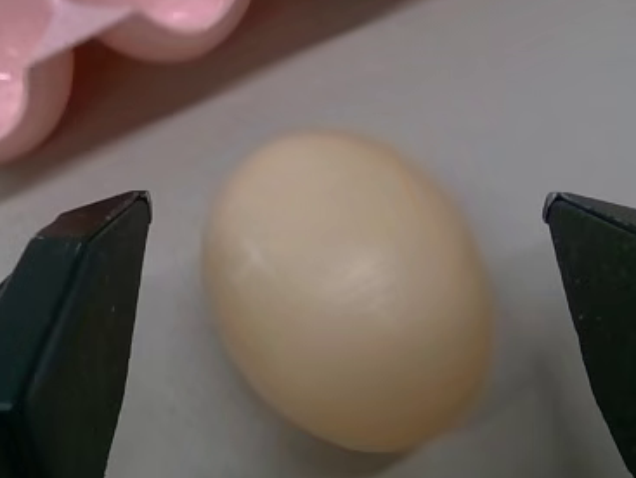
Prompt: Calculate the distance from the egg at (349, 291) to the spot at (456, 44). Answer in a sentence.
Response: Going straight from the egg at (349, 291) to the spot at (456, 44) covers 88 mm.

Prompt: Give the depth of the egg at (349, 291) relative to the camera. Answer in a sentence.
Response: Along the camera's viewing axis, the egg at (349, 291) is 86 mm out.

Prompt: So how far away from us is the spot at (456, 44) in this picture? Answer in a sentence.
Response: The spot at (456, 44) appears at a camera distance of 152 mm.

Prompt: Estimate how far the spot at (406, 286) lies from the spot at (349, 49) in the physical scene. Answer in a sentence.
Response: Going straight from the spot at (349, 49) to the spot at (406, 286) covers 84 mm.

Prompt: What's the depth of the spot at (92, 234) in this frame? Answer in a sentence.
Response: The spot at (92, 234) has a depth from the camera of 82 mm.

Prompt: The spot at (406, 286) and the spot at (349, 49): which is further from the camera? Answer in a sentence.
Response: Of the spot at (406, 286) and the spot at (349, 49), the one farther from the camera is the spot at (349, 49).

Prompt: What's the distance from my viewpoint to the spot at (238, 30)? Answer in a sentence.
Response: The camera sees the spot at (238, 30) at a depth of 163 mm.

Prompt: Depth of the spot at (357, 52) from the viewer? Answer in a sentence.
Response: The distance from the camera to the spot at (357, 52) is 154 mm.

